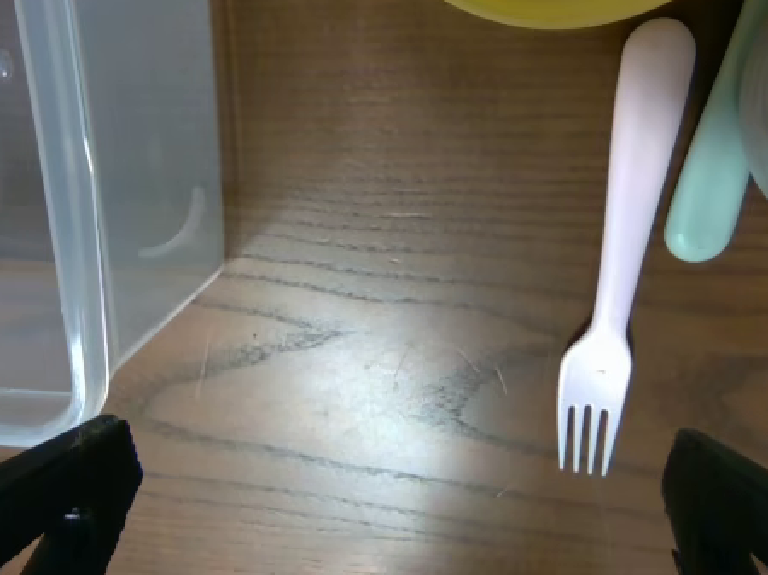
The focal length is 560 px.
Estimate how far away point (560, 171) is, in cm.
19.1
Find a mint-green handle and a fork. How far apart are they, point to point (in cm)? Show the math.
Mint-green handle: at (707, 202), depth ≈ 17.9 cm
Fork: at (657, 55), depth ≈ 16.9 cm
Difference across the image ≈ 4.9 cm
Depth difference = 17.9 − 16.9 = 1.0 cm
Total distance = √(difference across the image² + depth difference²) = √(4.9² + 1.0²) = 5.0 cm
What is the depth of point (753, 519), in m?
0.07
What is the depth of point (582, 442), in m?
0.22
